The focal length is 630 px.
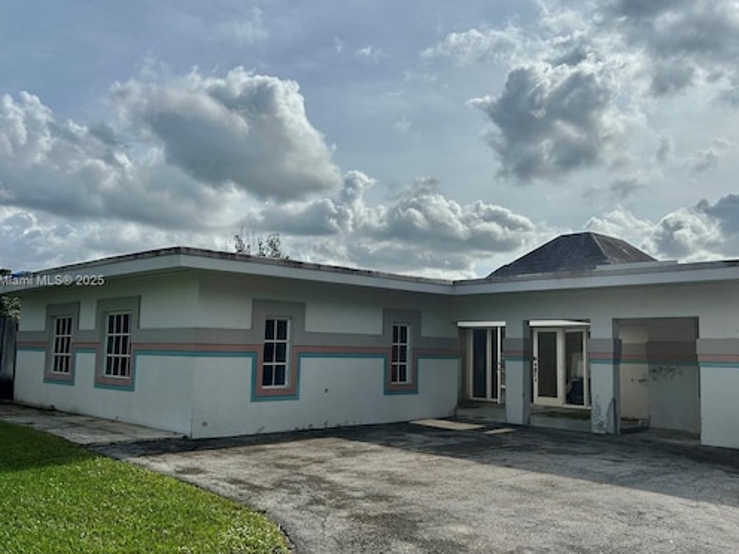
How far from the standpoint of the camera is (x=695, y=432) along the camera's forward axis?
44.0ft

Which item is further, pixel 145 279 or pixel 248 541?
pixel 145 279

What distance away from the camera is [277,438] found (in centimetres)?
1125

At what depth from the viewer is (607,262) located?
18649mm

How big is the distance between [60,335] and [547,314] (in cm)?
1143

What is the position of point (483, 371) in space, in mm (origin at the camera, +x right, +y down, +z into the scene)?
(3541, 2942, 19370)

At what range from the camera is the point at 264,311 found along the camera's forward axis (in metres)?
11.8

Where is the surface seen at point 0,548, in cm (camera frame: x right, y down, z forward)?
(-278, 205, 483)

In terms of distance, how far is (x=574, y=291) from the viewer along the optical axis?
13234 mm

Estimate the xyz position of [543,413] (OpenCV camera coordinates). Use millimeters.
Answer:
(4511, 3546, 16159)

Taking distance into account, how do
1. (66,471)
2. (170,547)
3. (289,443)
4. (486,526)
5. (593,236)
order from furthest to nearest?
(593,236) > (289,443) > (66,471) > (486,526) > (170,547)

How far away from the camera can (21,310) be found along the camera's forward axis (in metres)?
17.4

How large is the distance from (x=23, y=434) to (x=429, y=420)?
324 inches

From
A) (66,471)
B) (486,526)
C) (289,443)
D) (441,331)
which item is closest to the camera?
(486,526)

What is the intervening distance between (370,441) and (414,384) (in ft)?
12.0

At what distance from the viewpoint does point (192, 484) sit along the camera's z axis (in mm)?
7324

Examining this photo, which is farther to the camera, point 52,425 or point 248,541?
point 52,425

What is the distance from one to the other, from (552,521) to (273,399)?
6.88 metres

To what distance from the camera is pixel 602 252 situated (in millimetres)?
19459

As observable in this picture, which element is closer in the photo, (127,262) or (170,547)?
(170,547)

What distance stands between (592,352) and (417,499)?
7.31 meters

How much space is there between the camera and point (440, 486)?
24.8 ft

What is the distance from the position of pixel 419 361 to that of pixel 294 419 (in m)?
3.75
